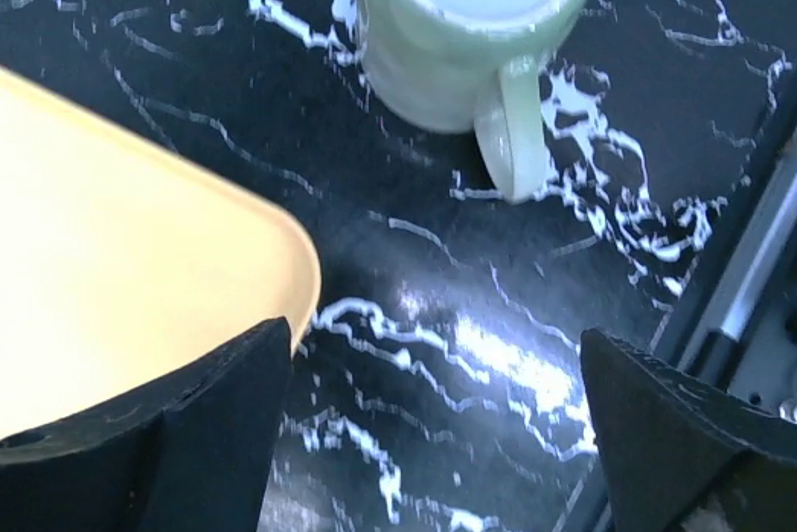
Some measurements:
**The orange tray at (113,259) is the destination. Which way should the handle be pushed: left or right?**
Left

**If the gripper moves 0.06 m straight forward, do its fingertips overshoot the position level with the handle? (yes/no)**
No

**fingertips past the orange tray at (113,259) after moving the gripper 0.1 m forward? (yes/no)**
Yes

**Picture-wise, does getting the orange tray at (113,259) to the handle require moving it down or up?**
Up

